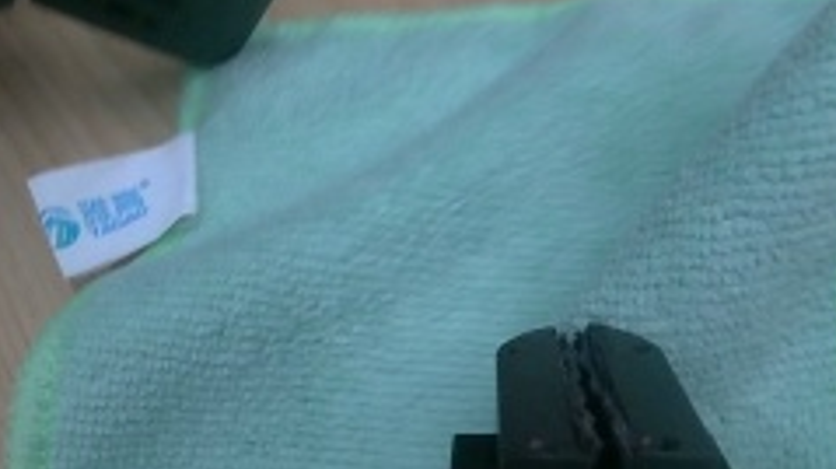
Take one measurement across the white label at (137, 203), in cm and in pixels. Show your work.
Actual span ≈ 3.0 cm
Edge pixels: (45, 230), (196, 186)
Span in the image = √((196 − 45)² + (230 − 186)²) = 157 px
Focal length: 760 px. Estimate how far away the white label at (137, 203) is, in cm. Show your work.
Distance from the camera = focal length × actual span ÷ span in the image = 760 × 3.0 ÷ 157 = 14.5 cm
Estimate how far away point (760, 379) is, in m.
0.100
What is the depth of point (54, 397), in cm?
10.7
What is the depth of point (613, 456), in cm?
7.9
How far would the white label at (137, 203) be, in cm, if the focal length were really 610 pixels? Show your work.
Distance from the camera = focal length × actual span ÷ span in the image = 610 × 3.0 ÷ 157 = 11.7 cm
